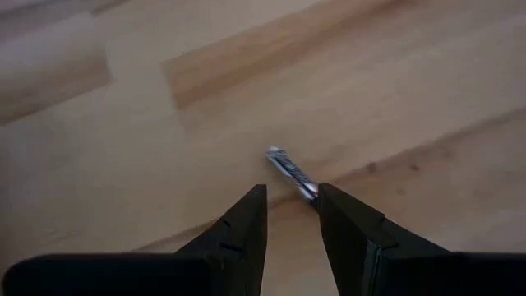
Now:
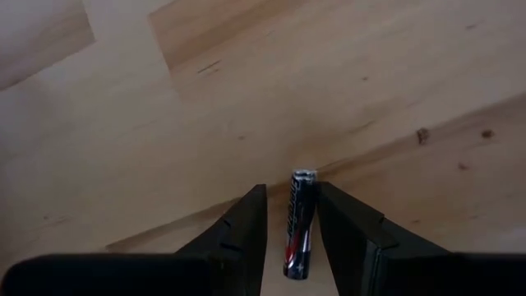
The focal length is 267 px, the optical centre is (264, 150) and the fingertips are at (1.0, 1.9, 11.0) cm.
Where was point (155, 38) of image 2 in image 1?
[167, 81]
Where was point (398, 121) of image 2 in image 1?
[354, 156]
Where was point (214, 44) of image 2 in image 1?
[215, 90]
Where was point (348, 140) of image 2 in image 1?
[319, 169]
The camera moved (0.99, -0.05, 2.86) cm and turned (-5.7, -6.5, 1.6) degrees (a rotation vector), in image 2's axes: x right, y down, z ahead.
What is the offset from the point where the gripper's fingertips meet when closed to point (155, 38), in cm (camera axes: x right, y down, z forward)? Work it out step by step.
Match in image 1: (167, 81)
Lens distortion: small
Corrected for the turn = (167, 81) rotated by (5.7, 6.5, -1.6) degrees = (195, 57)
Shift in x = 195 - 155 = 40 px
Pixels from centre = 195 - 264 = -69 px
Depth = (focal length · move right - pixels from centre · move ahead) / shift = (267 · 0.99 - (-69) · 2.86) / 40 = (264.33 - (-197.34)) / 40 = 461.67 / 40 = 11.5 cm
Right of the camera = (x - centre x) · depth / focal length = (155 - 264) · 11.5 / 267 = -4.7 cm
Down from the camera = (y - centre y) · depth / focal length = (38 - 150) · 11.5 / 267 = -4.8 cm
Offset = (right, down, depth) - fingertips = (-4.7, -4.8, 11.5) - (1.0, 1.9, 11.0) = (-5.7, -6.7, 0.5) cm
Between the fingers? no
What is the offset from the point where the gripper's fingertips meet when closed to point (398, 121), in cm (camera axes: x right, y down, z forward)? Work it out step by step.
Match in image 1: (354, 156)
Lens distortion: small
Corrected for the turn = (354, 156) rotated by (5.7, 6.5, -1.6) degrees = (389, 126)
Shift in x = 389 - 398 = -9 px, too small to triangulate
Depth by eye ≈ 10.3 cm
Right of the camera = (x - centre x) · depth / focal length = (398 - 264) · 10.3 / 267 = 5.2 cm
Down from the camera = (y - centre y) · depth / focal length = (121 - 150) · 10.3 / 267 = -1.1 cm
Offset = (right, down, depth) - fingertips = (5.2, -1.1, 10.3) - (1.0, 1.9, 11.0) = (4.2, -3.0, -0.7) cm
Between the fingers? no
